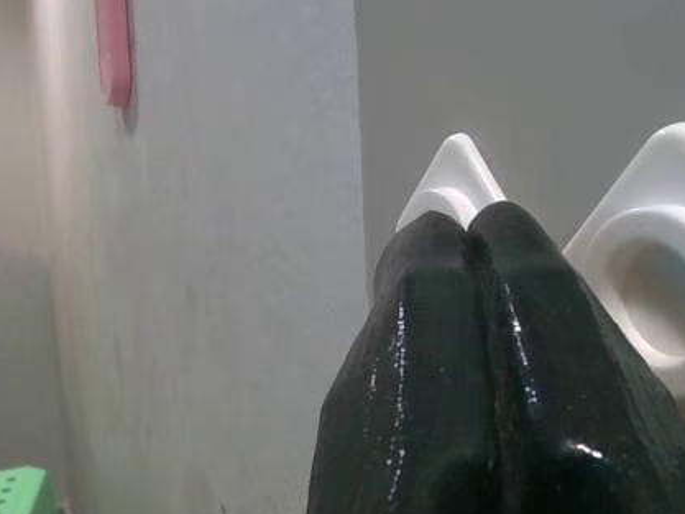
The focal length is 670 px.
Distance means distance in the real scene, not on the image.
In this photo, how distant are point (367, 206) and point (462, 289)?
4.82 inches

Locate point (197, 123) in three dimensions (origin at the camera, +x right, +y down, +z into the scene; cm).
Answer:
(-7.9, -7.4, 37.3)

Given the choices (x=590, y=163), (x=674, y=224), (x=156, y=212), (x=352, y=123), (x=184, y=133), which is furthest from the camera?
(x=156, y=212)

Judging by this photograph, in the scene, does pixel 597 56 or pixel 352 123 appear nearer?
pixel 597 56

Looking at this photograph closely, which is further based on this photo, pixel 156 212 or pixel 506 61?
pixel 156 212

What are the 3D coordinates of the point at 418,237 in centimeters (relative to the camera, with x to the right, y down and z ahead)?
(1.1, -0.3, 9.4)

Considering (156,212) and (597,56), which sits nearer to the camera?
(597,56)

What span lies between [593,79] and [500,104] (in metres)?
0.027

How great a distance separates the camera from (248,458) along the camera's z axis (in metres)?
0.318

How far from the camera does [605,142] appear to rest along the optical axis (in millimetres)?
110

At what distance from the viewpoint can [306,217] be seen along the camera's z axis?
0.241 meters

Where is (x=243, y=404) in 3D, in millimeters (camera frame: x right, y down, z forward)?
(-45, 68, 322)

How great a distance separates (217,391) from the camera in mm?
364

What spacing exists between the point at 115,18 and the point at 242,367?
34.4 cm

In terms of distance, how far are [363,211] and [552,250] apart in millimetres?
114

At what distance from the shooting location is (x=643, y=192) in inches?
3.95

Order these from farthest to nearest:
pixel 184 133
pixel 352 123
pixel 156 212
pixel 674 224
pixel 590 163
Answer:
pixel 156 212 → pixel 184 133 → pixel 352 123 → pixel 590 163 → pixel 674 224

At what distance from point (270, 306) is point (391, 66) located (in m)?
0.134

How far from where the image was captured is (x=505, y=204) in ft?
0.343

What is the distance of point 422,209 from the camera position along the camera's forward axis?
0.517ft

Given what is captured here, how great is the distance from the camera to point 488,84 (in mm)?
139

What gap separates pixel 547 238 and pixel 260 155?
8.04 inches

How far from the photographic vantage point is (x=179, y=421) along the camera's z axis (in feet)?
1.471
